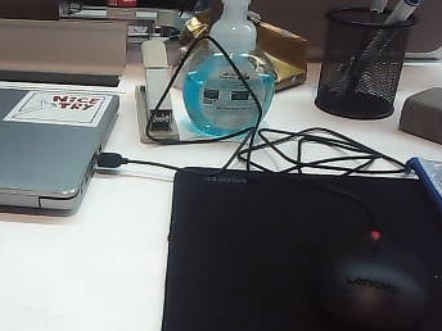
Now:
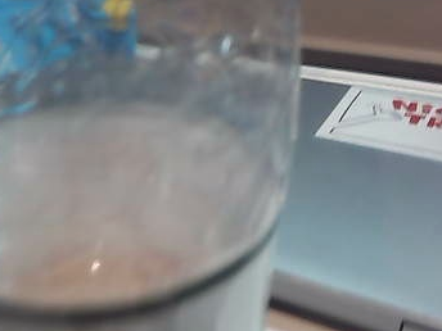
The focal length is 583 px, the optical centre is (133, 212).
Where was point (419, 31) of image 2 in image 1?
[81, 53]
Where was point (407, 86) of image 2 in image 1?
[68, 88]
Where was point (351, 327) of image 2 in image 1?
[19, 210]
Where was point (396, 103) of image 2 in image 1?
[55, 98]
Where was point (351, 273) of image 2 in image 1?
[13, 180]
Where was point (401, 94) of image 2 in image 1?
[60, 92]
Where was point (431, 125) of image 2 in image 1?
[72, 107]
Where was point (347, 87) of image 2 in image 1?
[26, 91]
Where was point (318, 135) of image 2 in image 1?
[5, 119]
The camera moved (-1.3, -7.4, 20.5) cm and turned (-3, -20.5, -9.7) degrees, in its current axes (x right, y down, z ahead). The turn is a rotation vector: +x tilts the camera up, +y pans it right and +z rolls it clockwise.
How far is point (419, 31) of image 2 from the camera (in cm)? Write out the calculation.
Match in image 1: (81, 53)
Lens distortion: small
Without the rotation = (81, 53) rotated by (3, 20.5, 9.7) degrees = (326, 24)
Parallax in x = 326 - 419 = -93 px
Pixels from centre = 326 - 133 = 193 px
Depth = (focal length · move right - pixels from centre · move ahead) / parallax = (583 · (-1.3) - 193 · 20.5) / (-93) = (-757.9 - 3956.5) / (-93) = -4714.4 / (-93) = 50.7 cm
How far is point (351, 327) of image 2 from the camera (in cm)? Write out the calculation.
Match in image 1: (19, 210)
Lens distortion: small
Without the rotation = (19, 210) rotated by (3, 20.5, 9.7) degrees = (234, 178)
Parallax in y = 178 - 327 = -149 px
Pixels from centre = 178 - 212 = -34 px
Depth = (focal length · move down - pixels from centre · move ahead) / parallax = (583 · (-7.4) - (-34) · 20.5) / (-149) = (-4314.2 - (-697)) / (-149) = -3617.2 / (-149) = 24.3 cm
